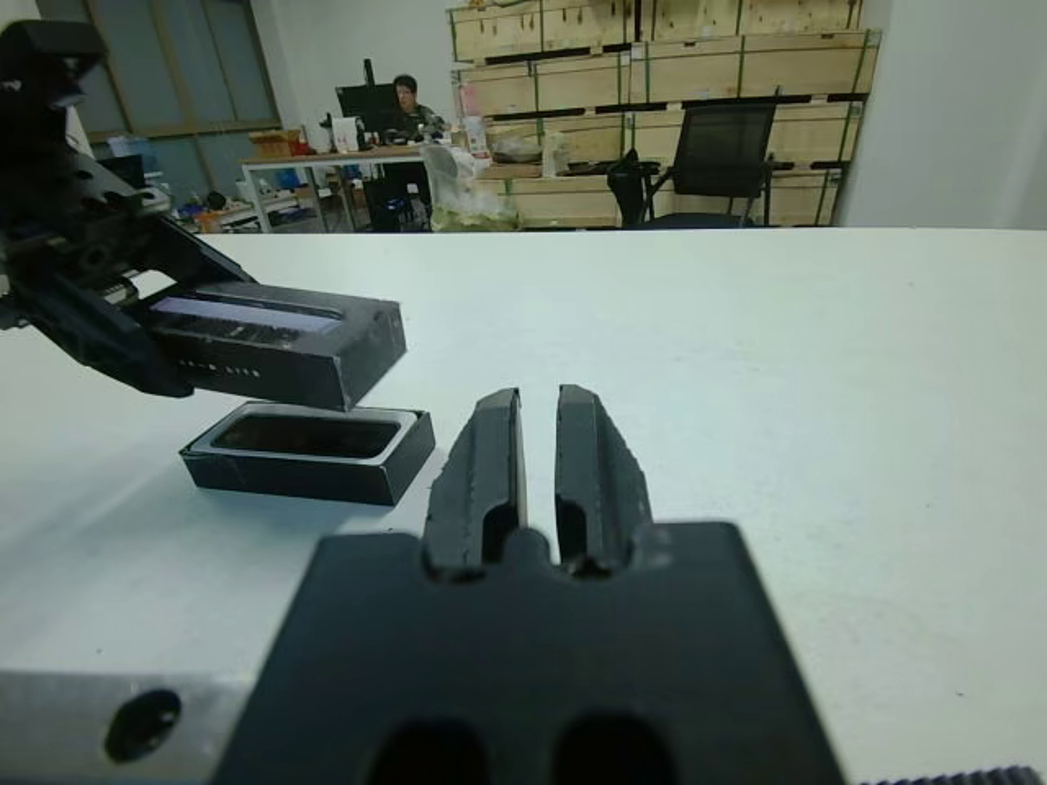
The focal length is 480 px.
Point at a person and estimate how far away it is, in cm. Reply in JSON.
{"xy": [403, 98], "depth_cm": 354.8}
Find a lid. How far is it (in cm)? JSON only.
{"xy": [270, 344], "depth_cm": 19.5}
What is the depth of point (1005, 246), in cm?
51.1
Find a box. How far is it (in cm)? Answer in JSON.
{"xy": [303, 457], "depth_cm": 21.8}
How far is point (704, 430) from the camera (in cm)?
25.6
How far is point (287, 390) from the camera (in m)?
0.203
